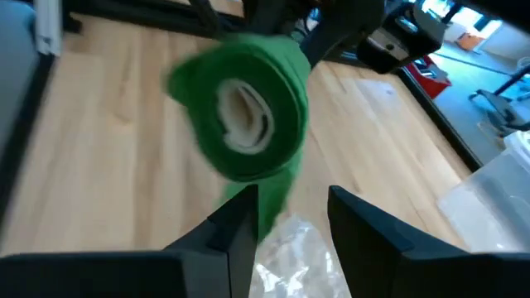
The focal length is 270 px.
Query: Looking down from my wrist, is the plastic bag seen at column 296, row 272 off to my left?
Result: No.
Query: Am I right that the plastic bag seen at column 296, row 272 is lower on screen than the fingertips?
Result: Yes.
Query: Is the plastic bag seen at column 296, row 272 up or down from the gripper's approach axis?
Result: Down.
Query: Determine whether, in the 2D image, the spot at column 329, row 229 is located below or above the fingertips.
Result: Below.
